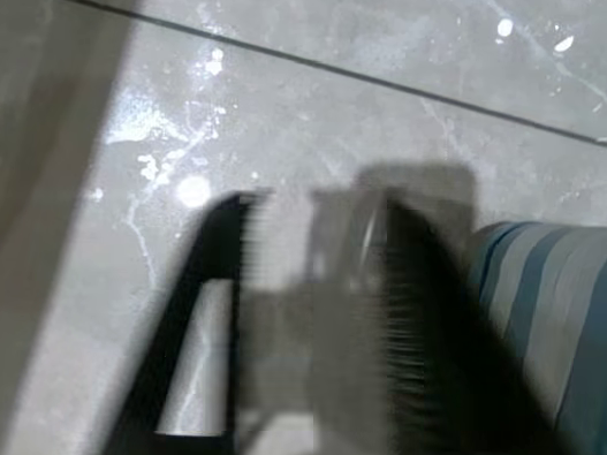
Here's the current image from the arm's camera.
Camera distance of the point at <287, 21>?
30.1 cm from the camera.
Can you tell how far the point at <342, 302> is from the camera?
About 30.8 cm.
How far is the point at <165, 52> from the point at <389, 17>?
About 9.2 cm apart.
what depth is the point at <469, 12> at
The point at <469, 12> sits about 30.9 cm away.
